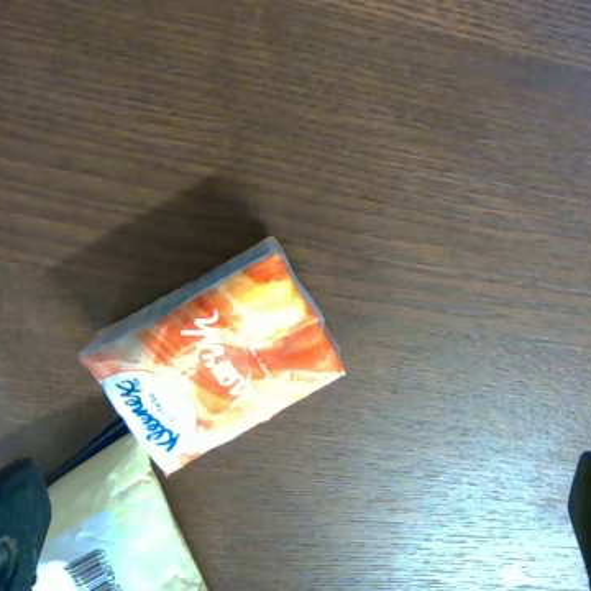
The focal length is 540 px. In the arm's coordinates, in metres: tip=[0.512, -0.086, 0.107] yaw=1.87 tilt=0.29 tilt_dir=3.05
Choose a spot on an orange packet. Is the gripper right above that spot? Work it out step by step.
Orange packet: at (222, 353)
Where the gripper would land: (282, 352)
Error right in the picture: about -0.020 m
Error up in the picture: about 0.000 m
Picture right, in the arm's axes = (cos(yaw), sin(yaw)) = (cos(1.87), sin(1.87)) = (-0.295, 0.956)
Picture up, in the arm's axes = (-sin(yaw), cos(yaw)) = (-0.956, -0.295)
Move = error right * picture right + error up * picture up = -0.020 * (-0.295, 0.956) + 0.000 * (-0.956, -0.295) = (0.006, -0.019) m
Target = tip + move = (0.512, -0.086) + (0.006, -0.019) = (0.518, -0.105) m
Distance to move = sqrt(0.006^2 + (-0.019)^2) = 0.01992 m
Lined up (within 0.02 m)? 0.01992 < 0.02, so yes
